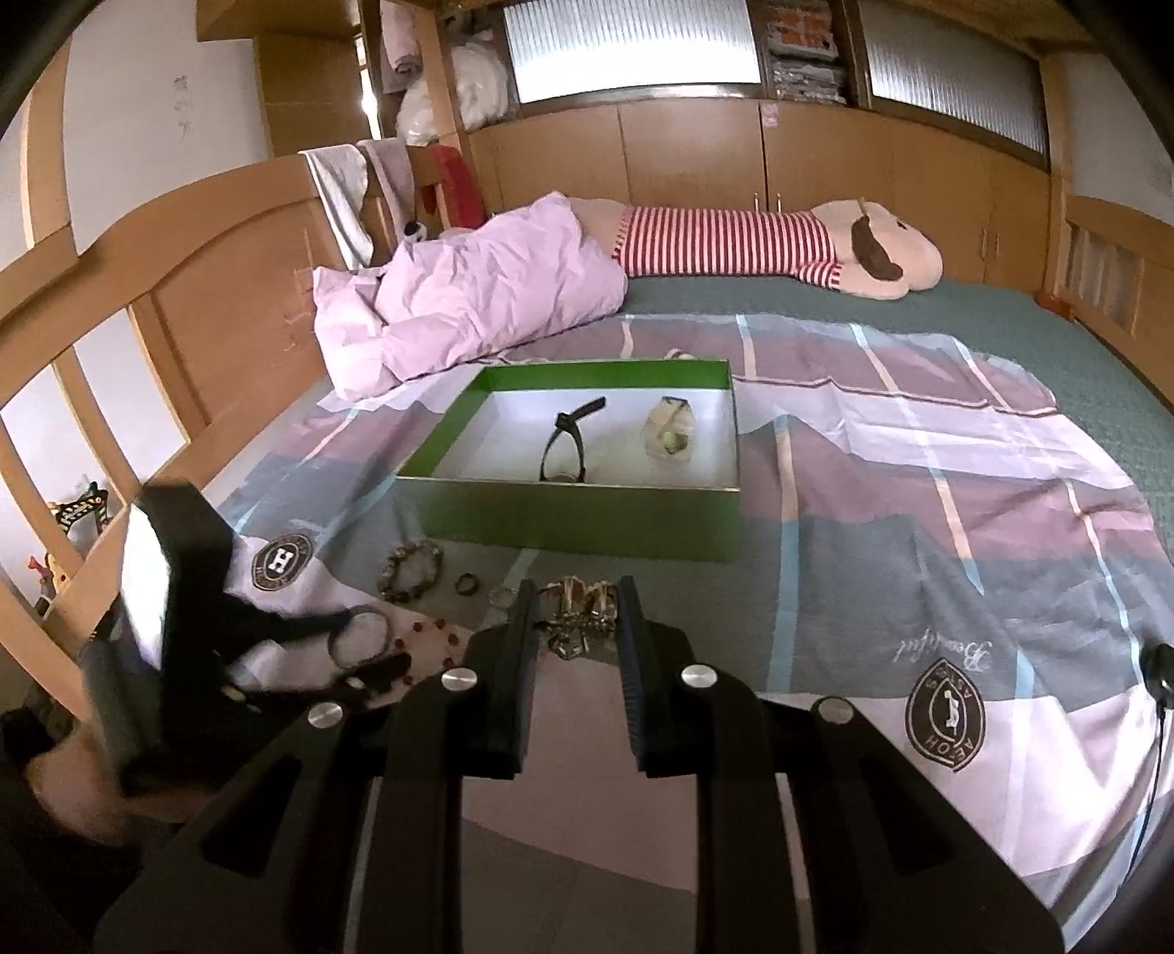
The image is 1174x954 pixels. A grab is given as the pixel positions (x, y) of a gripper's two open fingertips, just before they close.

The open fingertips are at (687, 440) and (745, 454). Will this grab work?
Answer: No

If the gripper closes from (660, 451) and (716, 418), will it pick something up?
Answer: No

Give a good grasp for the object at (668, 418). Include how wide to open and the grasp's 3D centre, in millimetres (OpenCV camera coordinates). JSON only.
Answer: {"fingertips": [[638, 428], [699, 443]], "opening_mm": 64, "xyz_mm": [84, -41, 426]}

